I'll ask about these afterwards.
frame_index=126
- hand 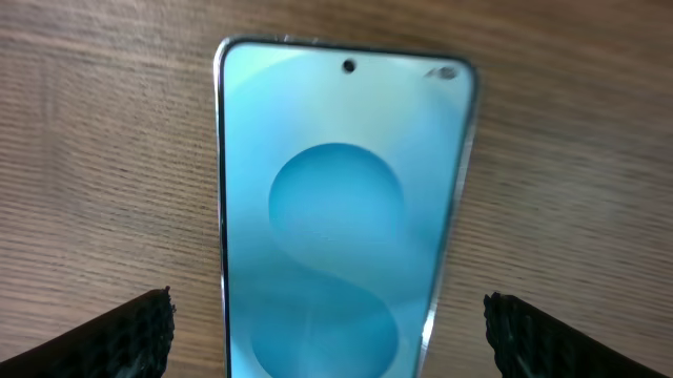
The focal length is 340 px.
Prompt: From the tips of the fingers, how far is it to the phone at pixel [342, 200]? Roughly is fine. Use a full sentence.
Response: Right now, the phone at pixel [342, 200] is 3 centimetres from the gripper tips.

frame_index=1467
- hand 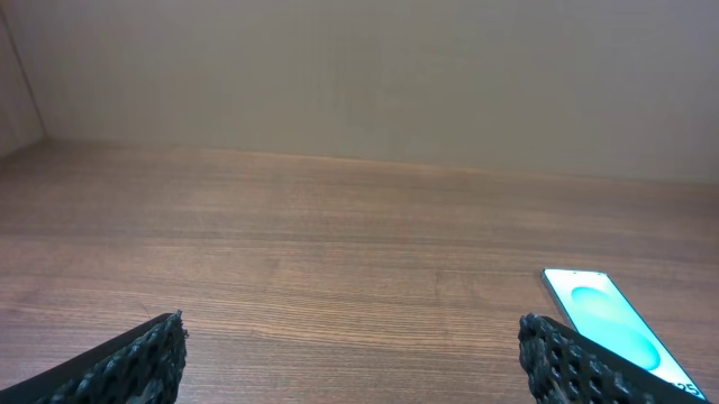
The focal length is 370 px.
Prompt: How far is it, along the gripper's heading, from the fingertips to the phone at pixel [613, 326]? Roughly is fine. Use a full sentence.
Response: Along the tool axis, the phone at pixel [613, 326] sits beyond the tool tip by 17 centimetres.

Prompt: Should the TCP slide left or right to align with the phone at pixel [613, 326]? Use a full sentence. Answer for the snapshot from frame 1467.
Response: Relative to the gripper, the phone at pixel [613, 326] is on the right.

